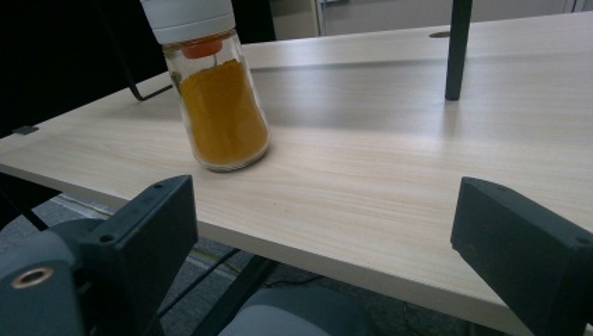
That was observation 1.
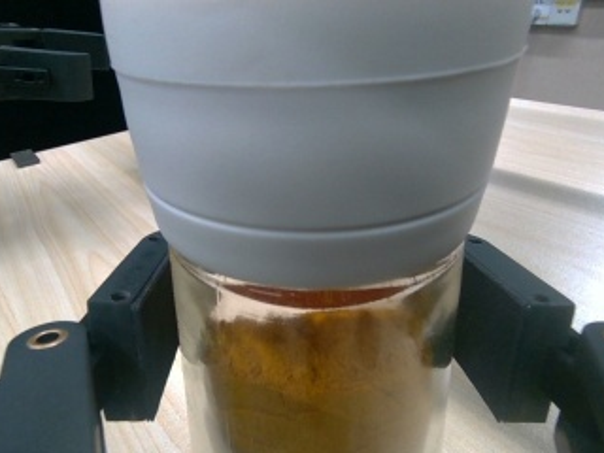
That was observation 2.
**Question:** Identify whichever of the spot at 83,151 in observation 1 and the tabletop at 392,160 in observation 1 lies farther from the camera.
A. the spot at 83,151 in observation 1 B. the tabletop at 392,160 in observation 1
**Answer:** A. the spot at 83,151 in observation 1

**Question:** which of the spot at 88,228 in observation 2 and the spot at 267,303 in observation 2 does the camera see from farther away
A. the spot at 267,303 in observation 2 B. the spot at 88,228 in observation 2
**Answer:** B. the spot at 88,228 in observation 2

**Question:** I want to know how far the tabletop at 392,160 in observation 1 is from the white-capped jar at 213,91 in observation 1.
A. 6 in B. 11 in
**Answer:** A. 6 in

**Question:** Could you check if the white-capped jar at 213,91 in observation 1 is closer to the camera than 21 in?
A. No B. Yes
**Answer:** B. Yes

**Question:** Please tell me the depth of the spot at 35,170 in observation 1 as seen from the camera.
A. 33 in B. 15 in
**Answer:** B. 15 in

